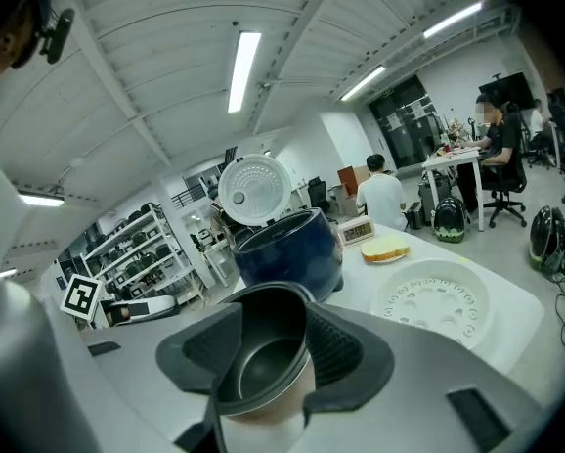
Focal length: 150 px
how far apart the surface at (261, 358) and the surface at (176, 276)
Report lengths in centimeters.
262.8 cm

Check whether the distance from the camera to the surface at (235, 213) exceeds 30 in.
No

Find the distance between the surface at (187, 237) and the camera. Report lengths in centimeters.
269.5 cm

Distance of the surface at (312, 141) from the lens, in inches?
135.2 in

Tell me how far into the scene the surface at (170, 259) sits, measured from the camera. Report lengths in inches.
87.6 in

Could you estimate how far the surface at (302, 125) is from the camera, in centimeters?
339.3 cm

